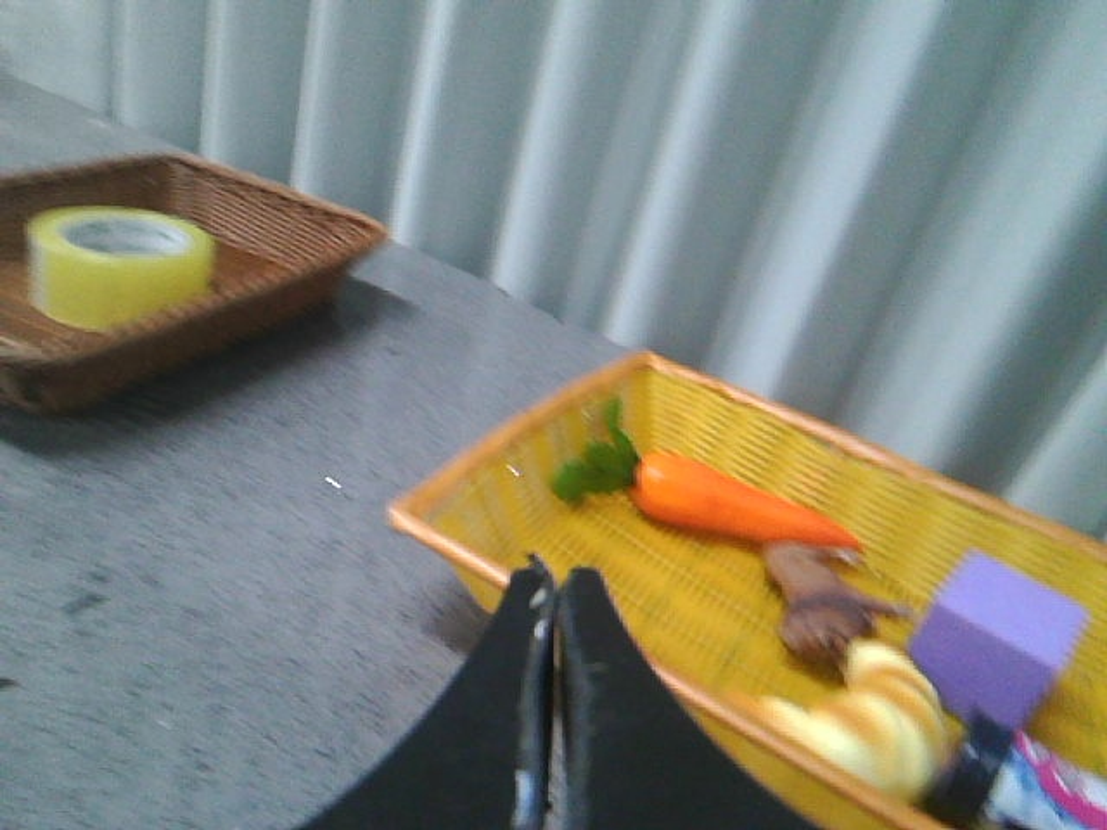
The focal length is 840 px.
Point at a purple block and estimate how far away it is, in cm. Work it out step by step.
Pixel: (993, 644)
Edge pixels: (953, 713), (1030, 580)
Size in pixels = sqrt((1030 - 953)^2 + (713 - 580)^2) = 154 px
Real size: about 7.9 cm
Depth = focal length * real size / size in pixels = 840 * 7.9 / 154 = 43.1 cm
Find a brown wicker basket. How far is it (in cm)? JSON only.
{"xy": [286, 242], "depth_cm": 72.0}
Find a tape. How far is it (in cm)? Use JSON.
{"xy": [109, 267], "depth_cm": 54.4}
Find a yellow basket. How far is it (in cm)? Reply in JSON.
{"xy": [697, 600], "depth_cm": 46.5}
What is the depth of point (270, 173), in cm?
95.5
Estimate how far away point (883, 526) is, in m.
0.526
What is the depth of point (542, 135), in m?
0.763
